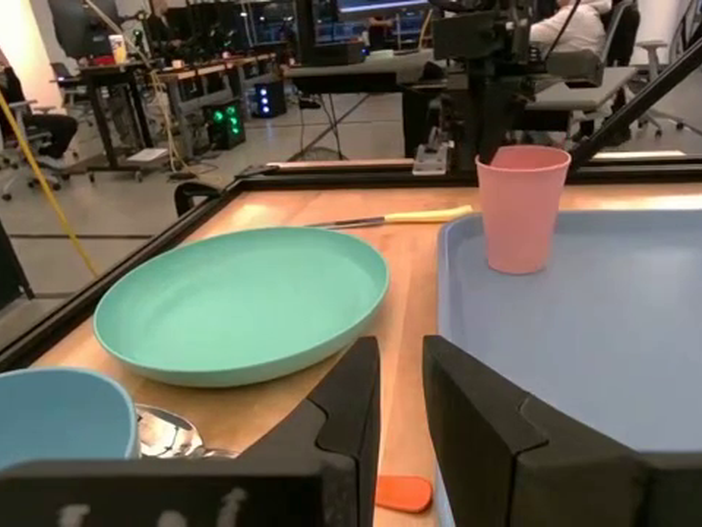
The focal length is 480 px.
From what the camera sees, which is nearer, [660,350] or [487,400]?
[487,400]

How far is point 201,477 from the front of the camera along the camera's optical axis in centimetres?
3.5

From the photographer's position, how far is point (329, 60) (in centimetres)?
134.5

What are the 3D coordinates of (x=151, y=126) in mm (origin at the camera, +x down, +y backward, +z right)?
(-1287, -4458, -1877)

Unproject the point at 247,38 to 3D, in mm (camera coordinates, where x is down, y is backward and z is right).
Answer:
(-1980, -4183, -907)

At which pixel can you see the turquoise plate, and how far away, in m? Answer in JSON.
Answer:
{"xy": [247, 302], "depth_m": 0.474}

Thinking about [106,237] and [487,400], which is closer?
[487,400]

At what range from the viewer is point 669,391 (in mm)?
315

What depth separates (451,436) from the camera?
3.27 inches

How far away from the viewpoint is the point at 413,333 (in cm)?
40.4

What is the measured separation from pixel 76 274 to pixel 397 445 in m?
3.321

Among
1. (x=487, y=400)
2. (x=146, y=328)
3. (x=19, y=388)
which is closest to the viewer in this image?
(x=487, y=400)

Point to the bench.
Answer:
(321, 220)

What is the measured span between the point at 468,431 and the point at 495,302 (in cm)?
38.0

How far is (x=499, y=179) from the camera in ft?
1.476

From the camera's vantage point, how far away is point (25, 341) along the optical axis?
0.390m

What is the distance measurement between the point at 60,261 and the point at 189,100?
5.724 ft

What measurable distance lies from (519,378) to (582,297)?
0.448 feet

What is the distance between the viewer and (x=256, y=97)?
4.480 meters
